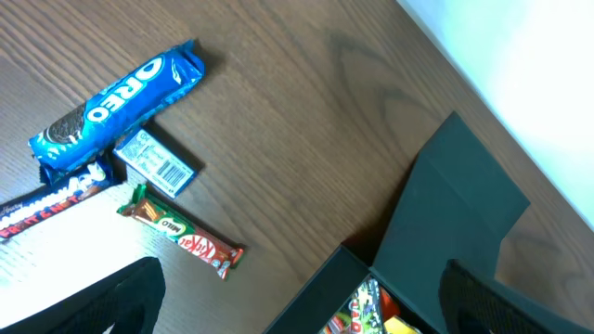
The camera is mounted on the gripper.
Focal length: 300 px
How far back from the lens is the blue packet located at (158, 83)?
[A] 29.2 cm
[B] 49.6 cm
[C] 143.0 cm
[D] 84.2 cm
Answer: [A]
real length of the blue packet located at (158, 83)?
[A] 10.3 cm
[B] 17.4 cm
[C] 6.1 cm
[D] 3.6 cm
Answer: [B]
